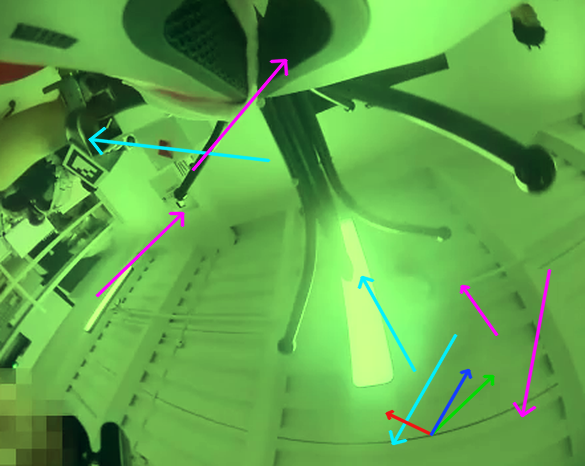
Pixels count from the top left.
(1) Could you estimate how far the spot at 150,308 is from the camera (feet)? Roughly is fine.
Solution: Depth: 8 feet.
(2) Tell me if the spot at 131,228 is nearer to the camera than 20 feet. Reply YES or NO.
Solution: YES
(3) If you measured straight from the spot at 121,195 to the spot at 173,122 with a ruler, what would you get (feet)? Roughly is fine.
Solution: approx 7 feet
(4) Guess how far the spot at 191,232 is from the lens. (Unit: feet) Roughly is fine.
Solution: That's 9 feet.
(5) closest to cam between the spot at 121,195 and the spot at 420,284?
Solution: the spot at 420,284
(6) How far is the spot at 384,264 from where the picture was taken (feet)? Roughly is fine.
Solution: That's 5 feet.
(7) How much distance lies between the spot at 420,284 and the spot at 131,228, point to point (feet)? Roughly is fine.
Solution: They're about 13 feet apart.
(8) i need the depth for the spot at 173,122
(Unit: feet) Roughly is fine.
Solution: I'd say 4 feet.
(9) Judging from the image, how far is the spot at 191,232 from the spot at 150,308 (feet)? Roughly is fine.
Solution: About 4 feet apart.
